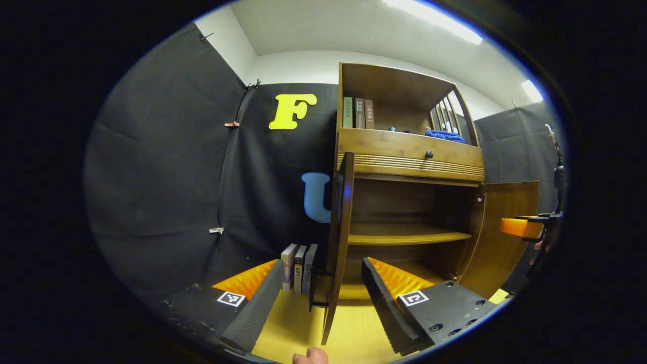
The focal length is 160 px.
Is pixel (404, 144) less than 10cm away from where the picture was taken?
No.
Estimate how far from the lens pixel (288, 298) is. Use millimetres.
186mm.
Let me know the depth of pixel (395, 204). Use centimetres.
About 26.8cm from the camera.
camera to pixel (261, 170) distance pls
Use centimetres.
Around 32.0cm.
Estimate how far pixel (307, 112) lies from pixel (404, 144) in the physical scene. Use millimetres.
That's roughly 264mm.
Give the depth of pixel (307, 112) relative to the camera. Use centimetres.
The depth is 33.6cm.
